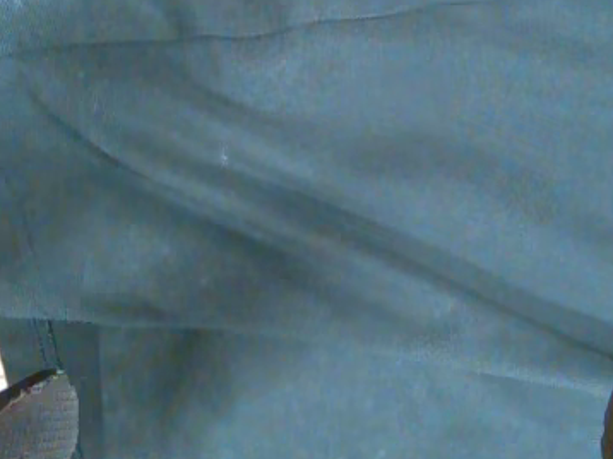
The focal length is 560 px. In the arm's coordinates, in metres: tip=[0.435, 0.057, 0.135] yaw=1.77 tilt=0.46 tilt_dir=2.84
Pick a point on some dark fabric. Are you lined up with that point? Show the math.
Dark fabric: pixel (380, 202)
Where the gripper would land: (261, 266)
Error right in the picture ~ 0.052 m
Error up in the picture ~ 0.026 m
Picture right, in the arm's axes = (cos(yaw), sin(yaw)) = (cos(1.77), sin(1.77)) = (-0.198, 0.980)
Picture up, in the arm's axes = (-sin(yaw), cos(yaw)) = (-0.980, -0.198)
Move = error right * picture right + error up * picture up = 0.052 * (-0.198, 0.980) + 0.026 * (-0.980, -0.198) = (-0.036, 0.046) m
New position = tip + move = (0.435, 0.057) + (-0.036, 0.046) = (0.399, 0.103) m
Distance to move = sqrt((-0.036)**2 + 0.046**2) = 0.058 m
Lined up (within 0.02 m)? 0.058 >= 0.02, so no
